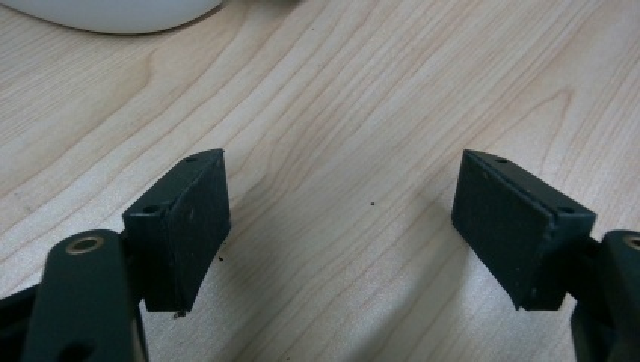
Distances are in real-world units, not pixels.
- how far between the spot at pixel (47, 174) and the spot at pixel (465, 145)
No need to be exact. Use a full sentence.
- The 3D distance between the spot at pixel (47, 174) and the spot at pixel (465, 145) comes to 14 centimetres.
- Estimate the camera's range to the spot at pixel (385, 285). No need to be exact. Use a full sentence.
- Looking through the camera, the spot at pixel (385, 285) is about 9 centimetres away.
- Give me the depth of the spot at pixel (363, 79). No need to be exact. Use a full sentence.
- In this image, the depth of the spot at pixel (363, 79) is roughly 13 centimetres.
